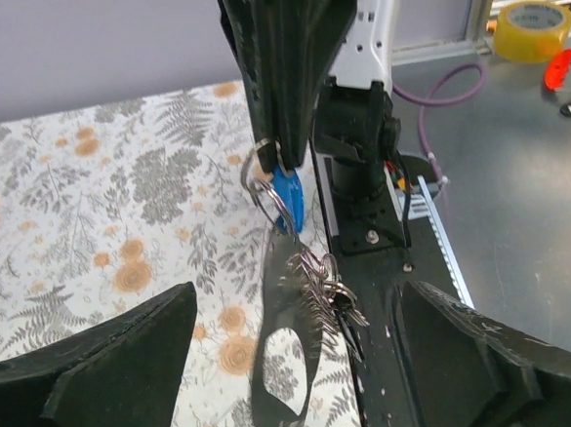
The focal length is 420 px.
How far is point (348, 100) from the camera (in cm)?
40.8
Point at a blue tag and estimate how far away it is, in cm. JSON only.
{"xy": [287, 184], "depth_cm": 13.9}
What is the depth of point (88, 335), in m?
0.09
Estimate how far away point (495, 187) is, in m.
0.51
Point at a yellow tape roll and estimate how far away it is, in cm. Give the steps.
Pixel: (534, 23)
Endpoints: (498, 24), (565, 39)
Size in pixels = √((565 - 498)² + (39 - 24)²) = 69 px
Real size ≈ 10.1 cm
Distance = focal length · real size / size in pixels = 420 · 10.1 / 69 = 61.5 cm
